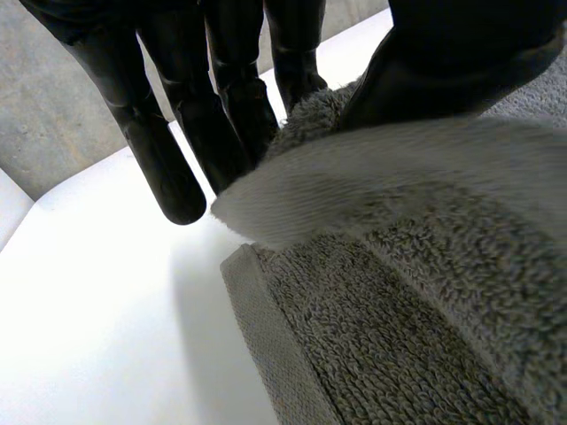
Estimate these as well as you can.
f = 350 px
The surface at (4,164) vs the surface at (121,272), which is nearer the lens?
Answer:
The surface at (121,272)
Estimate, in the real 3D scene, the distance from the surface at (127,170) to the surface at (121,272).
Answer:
21.2 cm
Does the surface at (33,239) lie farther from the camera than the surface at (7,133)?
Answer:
No
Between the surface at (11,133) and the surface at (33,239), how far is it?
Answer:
18.2 cm
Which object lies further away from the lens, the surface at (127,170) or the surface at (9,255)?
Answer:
The surface at (127,170)
